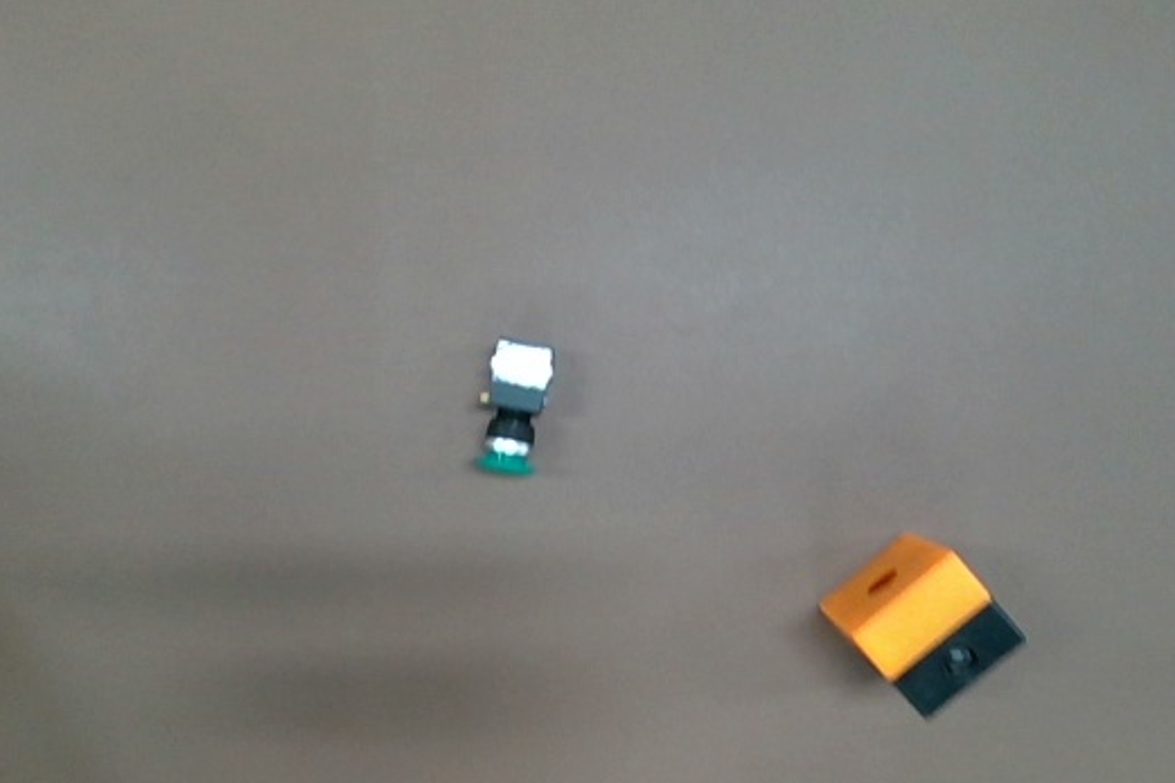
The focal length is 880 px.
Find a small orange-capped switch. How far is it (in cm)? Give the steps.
Location: (914, 610)
Endpoints: (870, 559), (971, 681)
Apparent span = √((971 - 870)² + (681 - 559)²) = 158 px
True span ≈ 9.1 cm
Depth = focal length · true span / apparent span = 880 · 9.1 / 158 = 50.7 cm
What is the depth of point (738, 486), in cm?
54.5
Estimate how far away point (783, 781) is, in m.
0.567
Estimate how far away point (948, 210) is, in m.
0.519
